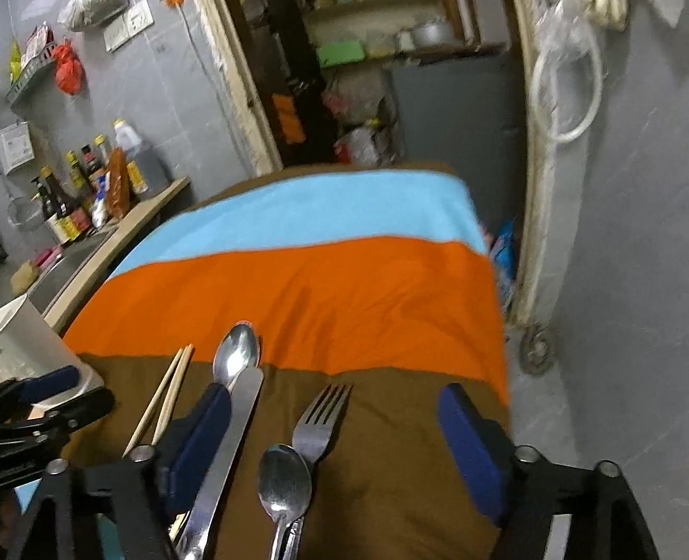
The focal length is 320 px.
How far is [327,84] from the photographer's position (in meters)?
1.723

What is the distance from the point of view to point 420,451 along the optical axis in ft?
0.543

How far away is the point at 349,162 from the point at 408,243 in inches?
55.53

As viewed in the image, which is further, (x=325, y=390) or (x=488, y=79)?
(x=488, y=79)

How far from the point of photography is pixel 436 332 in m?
0.232

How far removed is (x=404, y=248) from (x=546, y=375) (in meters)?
0.938

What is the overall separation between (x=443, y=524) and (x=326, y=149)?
1.622 m

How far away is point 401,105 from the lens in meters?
0.945

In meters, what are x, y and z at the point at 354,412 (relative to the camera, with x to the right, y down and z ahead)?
(0.007, 0.084, 0.192)

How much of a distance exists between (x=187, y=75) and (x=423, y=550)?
92.5cm

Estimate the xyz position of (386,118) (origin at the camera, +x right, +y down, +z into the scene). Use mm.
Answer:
(229, -857, 1550)

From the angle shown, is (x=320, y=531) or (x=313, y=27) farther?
(x=313, y=27)

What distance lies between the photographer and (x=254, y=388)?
0.692 feet

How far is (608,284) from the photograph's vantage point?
0.578 metres

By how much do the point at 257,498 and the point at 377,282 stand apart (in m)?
0.196

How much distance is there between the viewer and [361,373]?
21.7cm

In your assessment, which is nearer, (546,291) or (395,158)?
(546,291)

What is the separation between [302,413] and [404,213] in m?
0.247

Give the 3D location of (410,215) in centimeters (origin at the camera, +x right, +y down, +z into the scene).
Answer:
(7.4, -7.2, 35.2)

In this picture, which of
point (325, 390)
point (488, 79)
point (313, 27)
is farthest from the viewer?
point (313, 27)

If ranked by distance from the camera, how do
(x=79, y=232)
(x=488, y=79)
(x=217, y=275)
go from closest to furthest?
(x=217, y=275) → (x=79, y=232) → (x=488, y=79)

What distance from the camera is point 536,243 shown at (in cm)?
81.1

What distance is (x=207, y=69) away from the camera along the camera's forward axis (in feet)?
1.998
